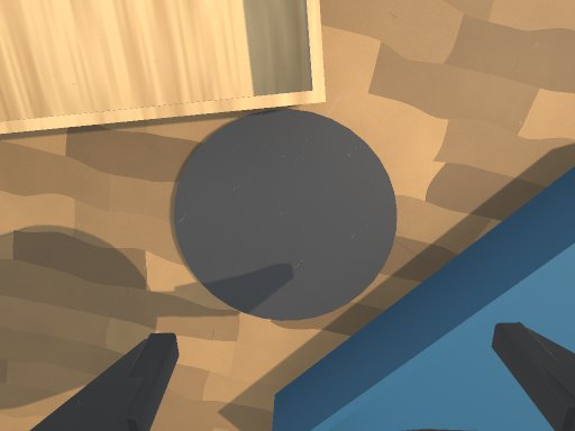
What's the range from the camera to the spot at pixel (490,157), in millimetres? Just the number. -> 169
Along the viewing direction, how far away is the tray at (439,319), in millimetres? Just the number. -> 161
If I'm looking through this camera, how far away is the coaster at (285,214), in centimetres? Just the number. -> 17.6
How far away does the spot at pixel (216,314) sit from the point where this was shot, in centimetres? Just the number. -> 19.8
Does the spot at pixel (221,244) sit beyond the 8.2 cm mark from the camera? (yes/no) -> Yes.
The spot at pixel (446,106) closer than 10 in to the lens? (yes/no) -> Yes.
